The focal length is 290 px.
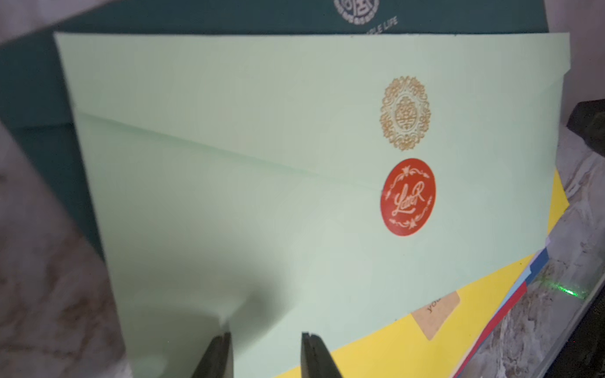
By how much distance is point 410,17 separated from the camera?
0.398ft

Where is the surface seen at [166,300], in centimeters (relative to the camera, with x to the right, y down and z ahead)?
(-4.1, 3.1, 8.4)

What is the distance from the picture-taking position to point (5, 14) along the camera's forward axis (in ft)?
0.19

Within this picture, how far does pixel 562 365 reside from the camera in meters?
0.28

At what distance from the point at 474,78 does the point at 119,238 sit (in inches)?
6.12

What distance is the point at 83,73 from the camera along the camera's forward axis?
6.7cm

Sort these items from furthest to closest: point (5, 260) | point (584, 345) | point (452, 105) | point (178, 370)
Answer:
1. point (584, 345)
2. point (452, 105)
3. point (178, 370)
4. point (5, 260)

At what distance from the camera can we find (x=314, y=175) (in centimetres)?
10.3

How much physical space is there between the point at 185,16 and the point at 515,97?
0.16m

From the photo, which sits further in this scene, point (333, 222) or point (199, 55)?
point (333, 222)

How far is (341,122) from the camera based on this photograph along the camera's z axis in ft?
0.35

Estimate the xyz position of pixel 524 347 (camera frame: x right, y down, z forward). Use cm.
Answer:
(16.3, 11.0, 24.1)

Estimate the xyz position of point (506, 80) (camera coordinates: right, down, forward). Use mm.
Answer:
(98, -50, 156)

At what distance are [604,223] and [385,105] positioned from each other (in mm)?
275

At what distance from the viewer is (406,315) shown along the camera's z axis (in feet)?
0.46

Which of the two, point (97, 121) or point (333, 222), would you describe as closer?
point (97, 121)

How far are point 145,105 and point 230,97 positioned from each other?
0.02 m

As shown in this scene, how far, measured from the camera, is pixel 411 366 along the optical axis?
15.3 cm

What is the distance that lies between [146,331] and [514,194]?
0.620 feet

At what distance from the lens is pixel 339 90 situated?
104 mm

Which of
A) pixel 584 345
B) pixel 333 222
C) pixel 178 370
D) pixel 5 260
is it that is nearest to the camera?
pixel 5 260

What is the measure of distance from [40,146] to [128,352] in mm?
61

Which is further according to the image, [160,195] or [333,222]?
[333,222]
